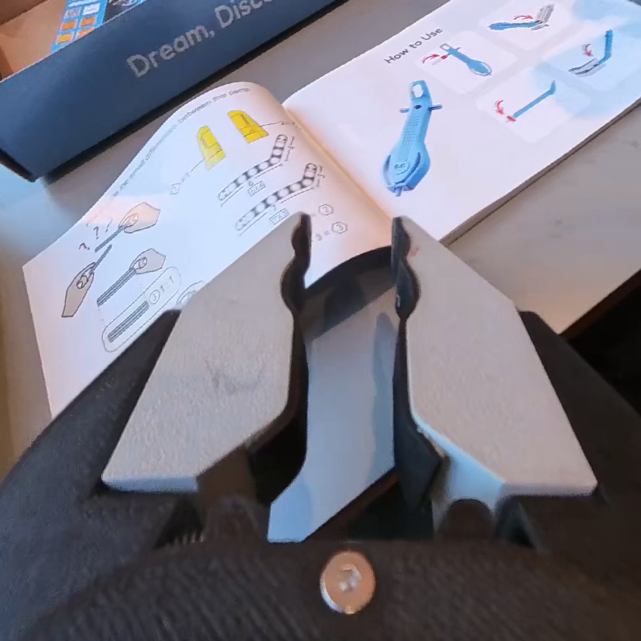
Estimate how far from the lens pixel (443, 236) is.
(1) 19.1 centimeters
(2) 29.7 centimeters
(1)
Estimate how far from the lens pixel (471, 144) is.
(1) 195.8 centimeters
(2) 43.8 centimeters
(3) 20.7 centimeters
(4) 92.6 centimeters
(3)
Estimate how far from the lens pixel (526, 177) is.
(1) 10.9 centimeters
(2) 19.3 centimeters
(2)
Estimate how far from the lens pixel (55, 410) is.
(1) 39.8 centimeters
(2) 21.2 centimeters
(2)
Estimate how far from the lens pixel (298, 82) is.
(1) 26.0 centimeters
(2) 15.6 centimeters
(1)
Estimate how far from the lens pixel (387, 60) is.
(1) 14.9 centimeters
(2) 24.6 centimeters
(2)
